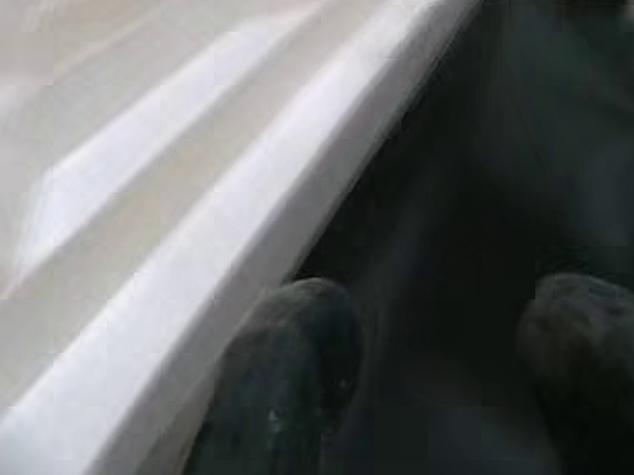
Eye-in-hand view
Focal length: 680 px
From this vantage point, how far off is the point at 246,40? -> ~323 mm
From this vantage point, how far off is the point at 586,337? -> ~74 mm
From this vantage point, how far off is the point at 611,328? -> ~72 mm
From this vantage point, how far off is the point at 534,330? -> ~90 mm
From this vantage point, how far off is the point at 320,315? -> ~84 mm
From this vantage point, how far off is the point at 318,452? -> ~74 mm
